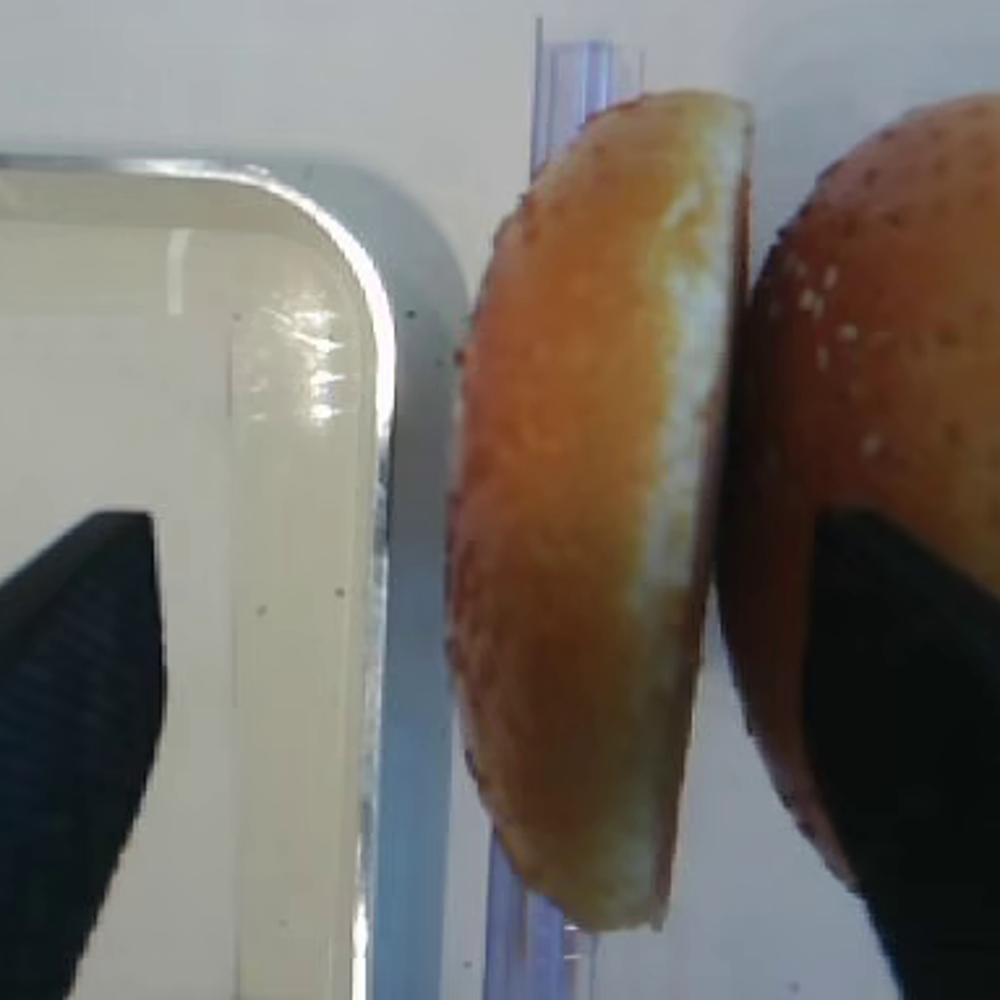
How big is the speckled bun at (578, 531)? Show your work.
Actual size: about 8.0 cm
Edges: (535, 887), (631, 102)
Apparent size = sqrt((631 - 535)^2 + (887 - 102)^2) = 791 px
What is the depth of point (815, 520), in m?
0.13
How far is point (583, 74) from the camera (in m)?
0.21
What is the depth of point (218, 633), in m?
0.23
